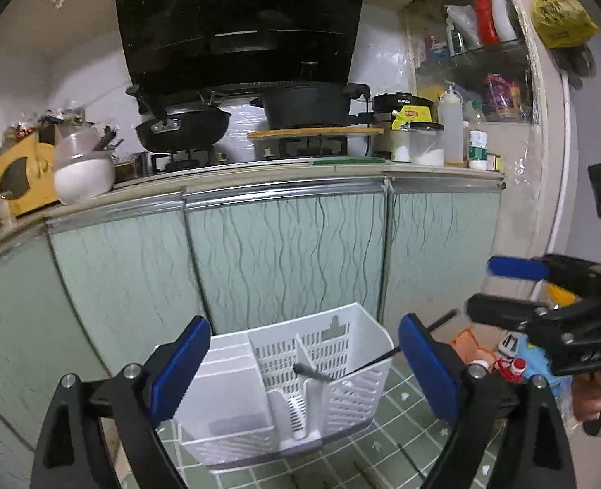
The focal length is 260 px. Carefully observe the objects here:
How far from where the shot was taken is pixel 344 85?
66.5 cm

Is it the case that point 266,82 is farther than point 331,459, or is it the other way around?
point 266,82

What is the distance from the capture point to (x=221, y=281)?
1.833 feet

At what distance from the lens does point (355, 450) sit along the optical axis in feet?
0.834

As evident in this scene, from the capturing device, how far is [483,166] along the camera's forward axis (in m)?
0.600

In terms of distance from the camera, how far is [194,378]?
7.38 inches

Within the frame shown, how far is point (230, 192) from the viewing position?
1.633 feet

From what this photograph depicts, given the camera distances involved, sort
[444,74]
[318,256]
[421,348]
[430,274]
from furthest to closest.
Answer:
1. [444,74]
2. [430,274]
3. [318,256]
4. [421,348]

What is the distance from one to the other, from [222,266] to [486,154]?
80.9 centimetres

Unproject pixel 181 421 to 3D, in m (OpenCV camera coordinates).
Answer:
(-0.125, 0.183, 0.196)

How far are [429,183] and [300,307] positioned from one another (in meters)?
0.436

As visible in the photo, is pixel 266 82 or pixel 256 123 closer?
pixel 266 82

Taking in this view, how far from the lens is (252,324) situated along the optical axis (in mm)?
611

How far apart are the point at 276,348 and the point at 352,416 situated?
0.129 metres

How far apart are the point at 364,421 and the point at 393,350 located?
13.6 cm

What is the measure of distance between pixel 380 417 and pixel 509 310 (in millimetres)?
301

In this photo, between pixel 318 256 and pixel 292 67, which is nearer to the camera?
pixel 318 256

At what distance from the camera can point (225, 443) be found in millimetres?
197

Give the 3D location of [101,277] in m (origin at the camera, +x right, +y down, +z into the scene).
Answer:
(-0.510, 0.080, 0.499)

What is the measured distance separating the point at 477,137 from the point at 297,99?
0.550m

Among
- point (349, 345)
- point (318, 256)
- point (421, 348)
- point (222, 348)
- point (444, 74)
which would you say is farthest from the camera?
point (444, 74)

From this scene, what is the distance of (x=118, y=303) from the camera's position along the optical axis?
52.9cm

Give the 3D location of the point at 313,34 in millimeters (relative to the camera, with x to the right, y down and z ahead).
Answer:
(43, -763, 691)
